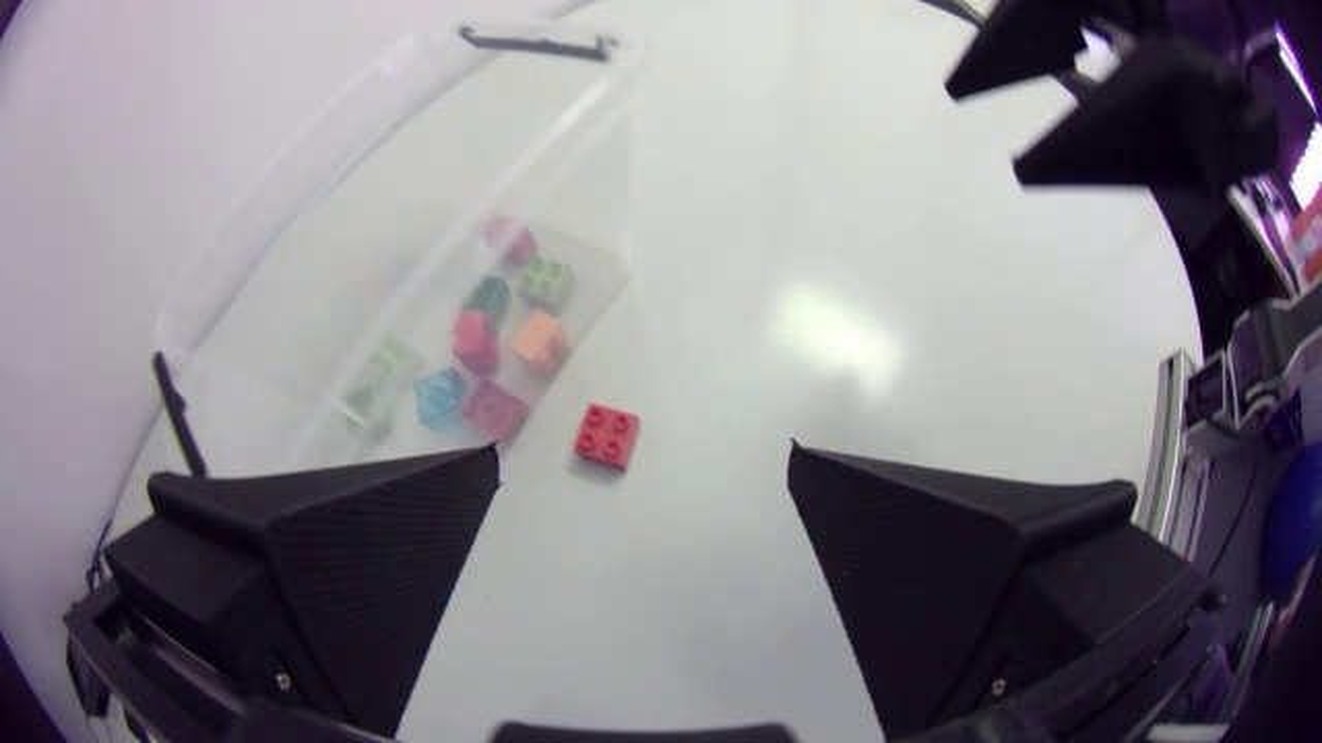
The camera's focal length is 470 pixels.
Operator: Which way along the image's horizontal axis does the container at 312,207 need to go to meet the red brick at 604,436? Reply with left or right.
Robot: Right.
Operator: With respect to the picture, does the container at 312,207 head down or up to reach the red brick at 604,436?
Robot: Down.
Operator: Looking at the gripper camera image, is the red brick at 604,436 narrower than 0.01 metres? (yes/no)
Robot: No.
